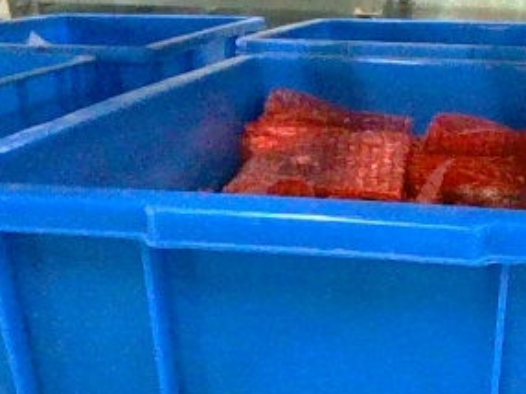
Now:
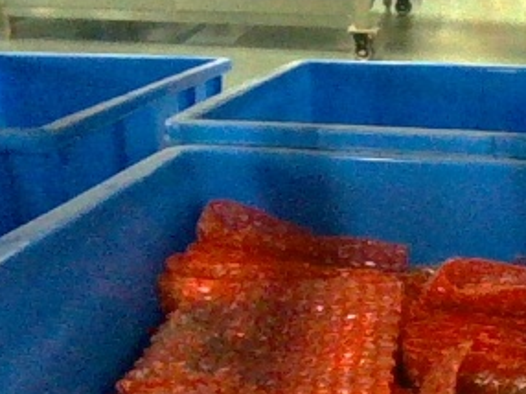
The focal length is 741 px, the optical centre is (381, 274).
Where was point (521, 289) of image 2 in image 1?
[488, 132]
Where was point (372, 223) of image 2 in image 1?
[386, 108]
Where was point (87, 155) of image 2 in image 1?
[171, 71]
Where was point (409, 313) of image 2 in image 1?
[413, 152]
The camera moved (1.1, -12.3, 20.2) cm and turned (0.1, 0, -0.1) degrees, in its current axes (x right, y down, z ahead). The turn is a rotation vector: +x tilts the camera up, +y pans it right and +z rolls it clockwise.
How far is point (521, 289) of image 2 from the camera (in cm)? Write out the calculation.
Match in image 1: (488, 132)
Lens distortion: small
With the camera's turn undone = (488, 132) rotated by (-0.1, 0, 0.1) degrees = (488, 134)
Shift in y = 134 - 289 = -155 px
Pixels from centre = 134 - 274 = -140 px
Depth = (focal length × move down - pixels from centre × move ahead) / shift = (741 × (-12.3) - (-140) × 20.2) / (-155) = (-9114.3 - (-2828)) / (-155) = -6286.3 / (-155) = 40.6 cm
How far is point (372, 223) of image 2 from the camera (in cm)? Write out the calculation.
Match in image 1: (386, 108)
Lens distortion: small
With the camera's turn undone = (386, 108) rotated by (-0.1, 0, 0.1) degrees = (386, 109)
Shift in y = 109 - 223 = -114 px
Pixels from centre = 109 - 274 = -165 px
Depth = (focal length × move down - pixels from centre × move ahead) / shift = (741 × (-12.3) - (-165) × 20.2) / (-114) = (-9114.3 - (-3333)) / (-114) = -5781.3 / (-114) = 50.7 cm
